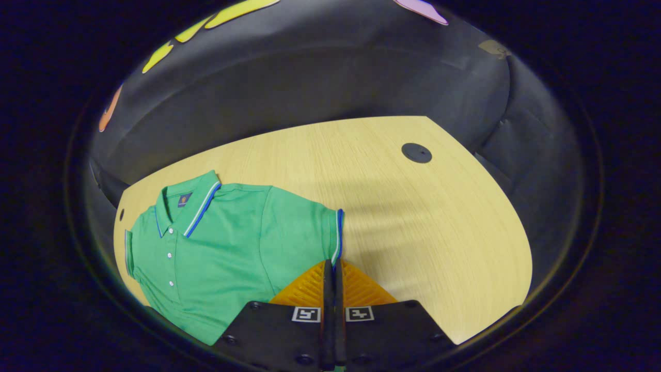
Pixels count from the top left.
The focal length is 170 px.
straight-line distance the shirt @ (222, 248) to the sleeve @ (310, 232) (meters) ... 0.106
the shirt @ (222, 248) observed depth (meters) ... 0.147
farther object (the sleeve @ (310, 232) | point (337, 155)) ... point (337, 155)
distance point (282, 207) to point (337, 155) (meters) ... 0.119
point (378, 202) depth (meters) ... 0.187
